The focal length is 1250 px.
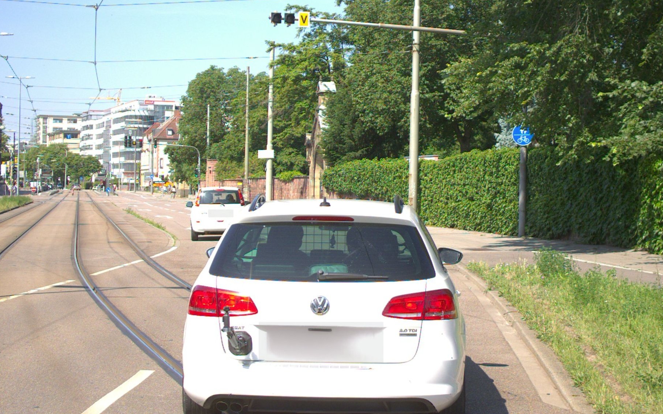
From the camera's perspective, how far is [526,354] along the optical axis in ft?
40.0

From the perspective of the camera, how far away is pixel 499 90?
24.4 metres

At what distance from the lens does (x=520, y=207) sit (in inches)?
1397

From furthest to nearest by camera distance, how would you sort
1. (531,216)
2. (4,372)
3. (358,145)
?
1. (358,145)
2. (531,216)
3. (4,372)

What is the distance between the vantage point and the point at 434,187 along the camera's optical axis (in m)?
44.0

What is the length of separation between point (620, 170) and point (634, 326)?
50.8ft

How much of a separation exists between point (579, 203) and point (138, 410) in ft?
77.7

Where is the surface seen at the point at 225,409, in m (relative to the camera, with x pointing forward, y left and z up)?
(6.55, 0.56, -1.05)

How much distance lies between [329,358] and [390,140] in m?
53.9

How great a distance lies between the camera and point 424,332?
666 cm

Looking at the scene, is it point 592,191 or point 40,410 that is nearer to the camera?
point 40,410

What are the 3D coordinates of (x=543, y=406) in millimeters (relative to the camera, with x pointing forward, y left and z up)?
(9203, -1553, -1452)

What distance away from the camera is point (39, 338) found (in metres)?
12.8

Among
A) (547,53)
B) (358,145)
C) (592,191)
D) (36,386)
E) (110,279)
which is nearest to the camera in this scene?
(36,386)

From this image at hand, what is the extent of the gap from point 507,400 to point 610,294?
19.9 ft

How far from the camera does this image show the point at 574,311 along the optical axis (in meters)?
14.9

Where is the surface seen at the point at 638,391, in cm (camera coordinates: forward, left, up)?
(955, -233, -139)

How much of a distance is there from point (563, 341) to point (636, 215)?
55.1 feet

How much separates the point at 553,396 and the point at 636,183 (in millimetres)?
18840

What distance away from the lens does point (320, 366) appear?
21.6ft

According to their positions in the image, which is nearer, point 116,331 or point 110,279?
point 116,331

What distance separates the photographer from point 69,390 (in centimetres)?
972

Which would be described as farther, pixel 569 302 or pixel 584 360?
pixel 569 302
